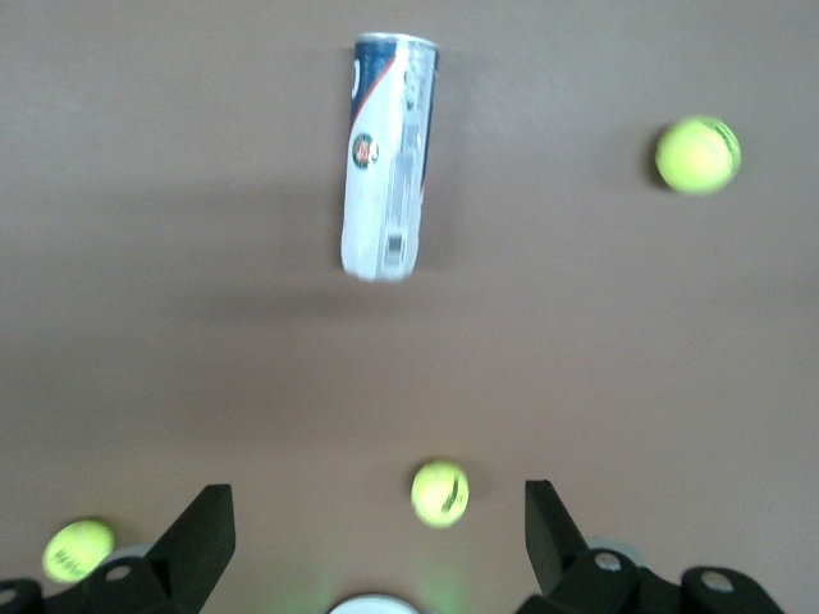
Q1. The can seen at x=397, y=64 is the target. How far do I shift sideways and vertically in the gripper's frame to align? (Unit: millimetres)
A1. 1 millimetre right, 232 millimetres up

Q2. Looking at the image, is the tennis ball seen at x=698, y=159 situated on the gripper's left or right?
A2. right

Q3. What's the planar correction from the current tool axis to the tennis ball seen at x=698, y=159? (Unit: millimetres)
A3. 273 millimetres right, 162 millimetres up

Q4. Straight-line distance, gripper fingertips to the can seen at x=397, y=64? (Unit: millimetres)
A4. 357 millimetres

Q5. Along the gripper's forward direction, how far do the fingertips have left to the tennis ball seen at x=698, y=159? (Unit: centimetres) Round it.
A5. 30 centimetres

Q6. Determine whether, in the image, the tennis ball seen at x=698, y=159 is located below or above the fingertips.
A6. above

